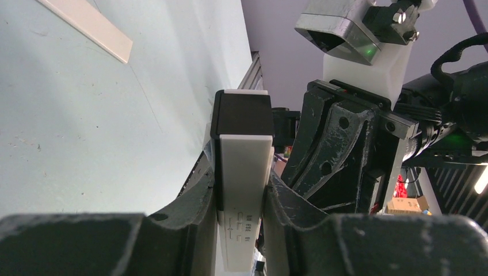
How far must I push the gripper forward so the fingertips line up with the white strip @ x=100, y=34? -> Approximately 14.4 centimeters
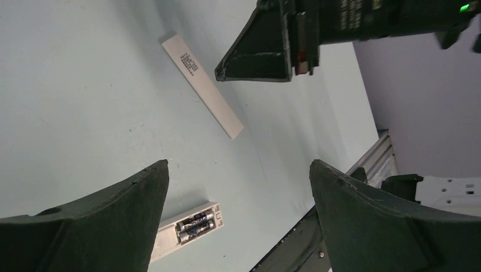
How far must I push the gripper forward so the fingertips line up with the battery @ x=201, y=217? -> Approximately 2.6 centimeters
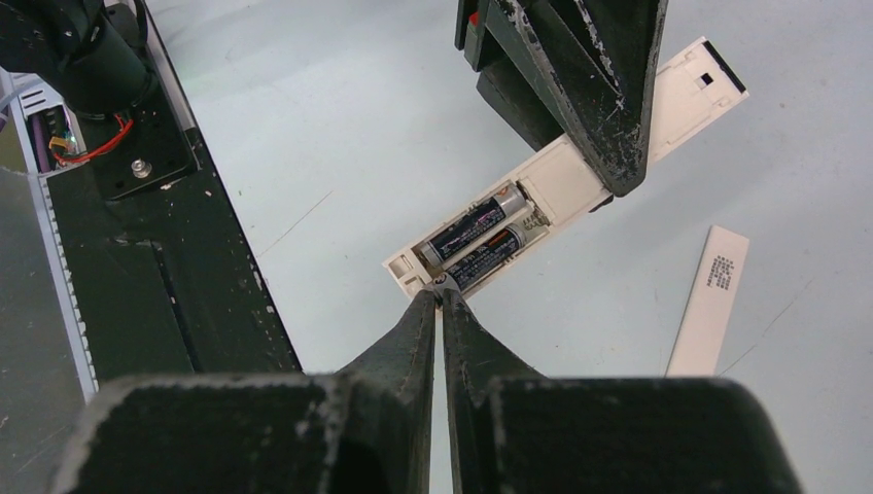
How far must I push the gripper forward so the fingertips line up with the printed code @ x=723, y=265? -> Approximately 11.6 centimeters
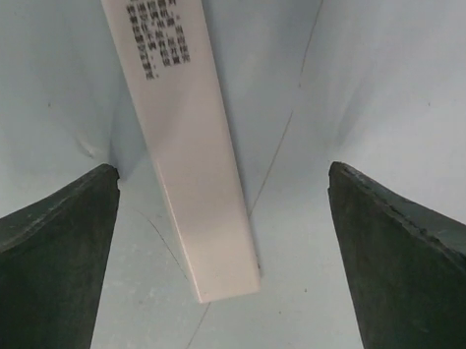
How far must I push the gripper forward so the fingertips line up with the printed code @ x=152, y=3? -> Approximately 2.8 centimeters
